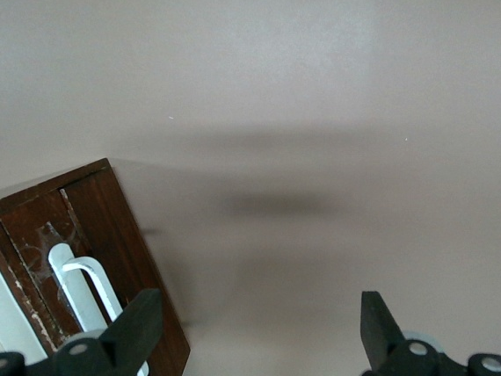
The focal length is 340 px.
- Determine if the end effector, advanced 40 centimetres along its pointing direction, would still be short of the white handle located at [63, 262]. Answer yes or no.
- No
- How far left or right should I steer the arm to line up with the white handle located at [63, 262]? Round it.
- About 22 centimetres left, I think.
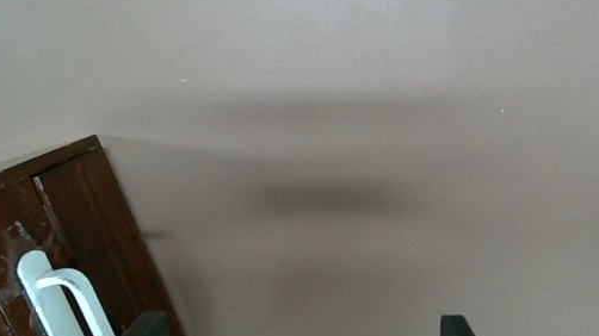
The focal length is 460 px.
- Determine if the end effector, advanced 39 centimetres along its pointing direction, would still be short of the white handle located at [36, 272]. Answer yes or no.
- No
- How far left or right should I steer the arm to line up with the white handle located at [36, 272]? Round it.
- About 22 centimetres left, I think.
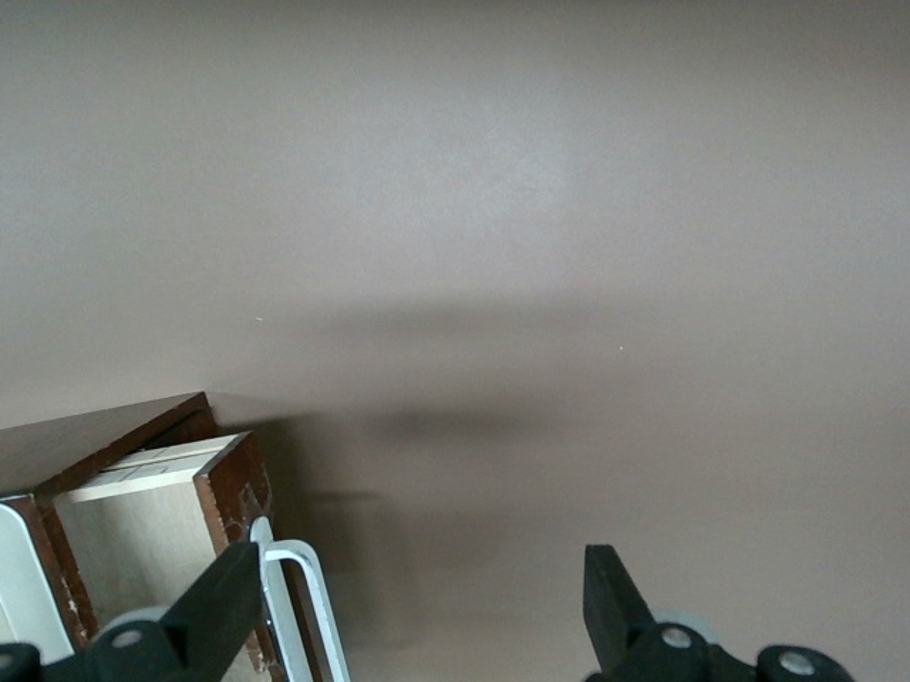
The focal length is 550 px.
- Determine if the end effector, advanced 40 centimetres along its pointing direction, would still be short of the white loop-shaped bar handle located at [273, 550]. Answer yes or no.
- No
- How far left or right should I steer the arm to line up with the white loop-shaped bar handle located at [273, 550]? Round it.
- About 12 centimetres left, I think.
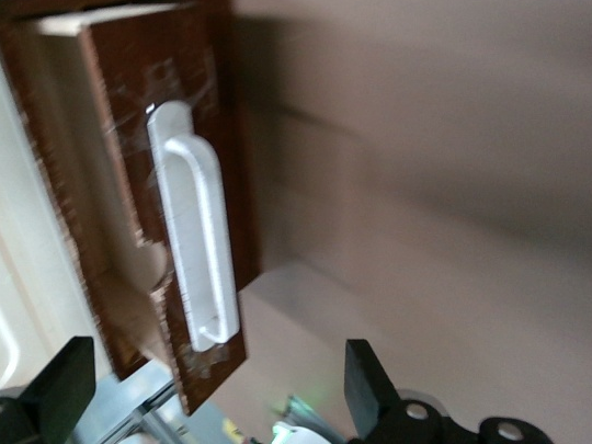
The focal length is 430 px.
- Determine if the end effector, advanced 9.2 centimetres along its pointing direction, would still be short of the white handle located at [186, 164]. Answer yes or no.
- Yes
- How far left or right should I steer the arm to line up with the white handle located at [186, 164]? Round it.
- About 3 centimetres left, I think.
